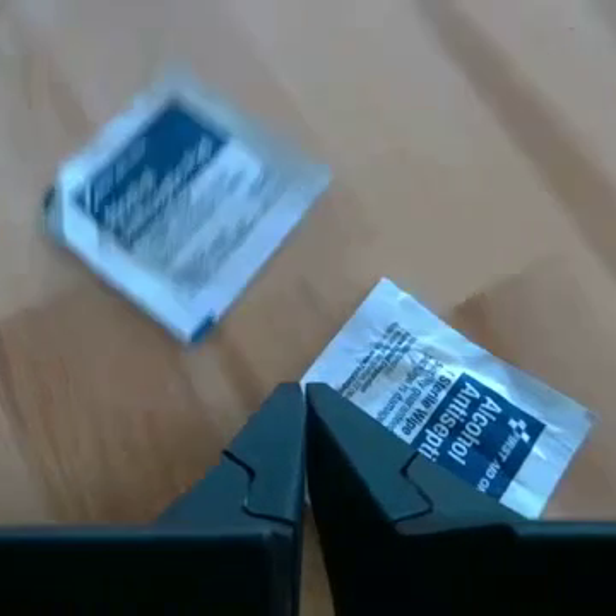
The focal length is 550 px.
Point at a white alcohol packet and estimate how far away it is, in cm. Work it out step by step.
Position in the image: (488, 421)
Opposite edges: (341, 328), (565, 466)
Apparent size = √((565 - 341)² + (466 - 328)²) = 263 px
Real size ≈ 5.6 cm
Distance = focal length · real size / apparent size = 550 · 5.6 / 263 = 11.7 cm
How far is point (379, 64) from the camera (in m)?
0.14
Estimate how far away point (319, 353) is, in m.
0.12
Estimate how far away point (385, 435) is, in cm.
8.0
